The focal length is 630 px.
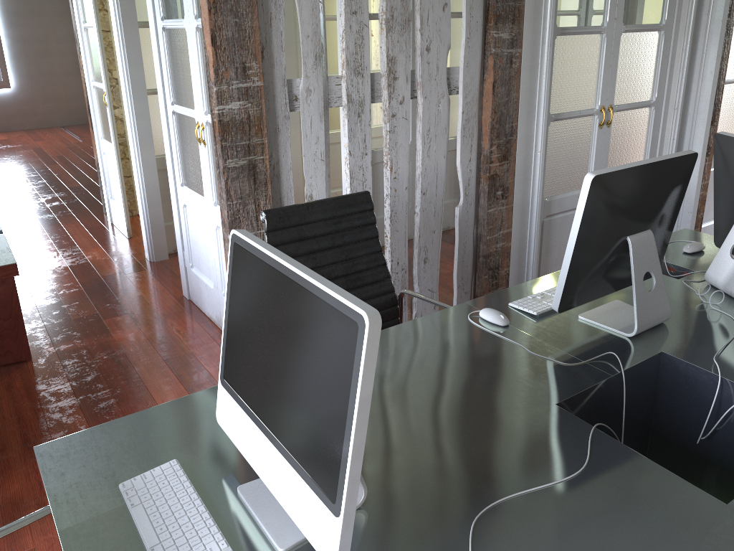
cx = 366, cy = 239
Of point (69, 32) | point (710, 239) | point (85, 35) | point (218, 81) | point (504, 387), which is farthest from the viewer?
point (69, 32)

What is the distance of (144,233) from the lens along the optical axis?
448cm

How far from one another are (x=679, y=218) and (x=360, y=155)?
7.79ft

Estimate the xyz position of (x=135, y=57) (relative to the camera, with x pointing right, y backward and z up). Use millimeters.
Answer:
(-1494, -4088, 1173)

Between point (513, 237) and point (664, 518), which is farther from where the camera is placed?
point (513, 237)

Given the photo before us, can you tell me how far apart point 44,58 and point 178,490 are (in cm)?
1093

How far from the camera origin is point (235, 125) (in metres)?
2.19

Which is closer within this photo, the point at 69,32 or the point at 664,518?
the point at 664,518

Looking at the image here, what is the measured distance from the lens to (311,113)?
2.40 meters

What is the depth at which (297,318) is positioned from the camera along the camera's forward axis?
1.03 m

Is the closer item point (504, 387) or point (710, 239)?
point (504, 387)

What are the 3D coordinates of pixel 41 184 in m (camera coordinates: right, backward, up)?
(-3.50, -6.83, 0.60)

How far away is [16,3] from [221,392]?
35.6 feet

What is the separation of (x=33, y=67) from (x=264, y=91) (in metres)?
9.77

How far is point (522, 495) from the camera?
1.21 metres

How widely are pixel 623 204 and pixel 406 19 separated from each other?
4.13 feet

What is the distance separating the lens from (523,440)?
1.37m

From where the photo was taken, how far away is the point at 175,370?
3.09 metres

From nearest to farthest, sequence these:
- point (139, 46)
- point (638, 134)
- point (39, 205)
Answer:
point (638, 134), point (139, 46), point (39, 205)

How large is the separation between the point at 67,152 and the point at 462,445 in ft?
27.7

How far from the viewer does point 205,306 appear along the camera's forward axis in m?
3.65

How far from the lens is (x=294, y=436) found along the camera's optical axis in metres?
1.05

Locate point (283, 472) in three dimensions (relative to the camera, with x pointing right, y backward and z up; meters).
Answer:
(-0.14, -1.08, -0.40)
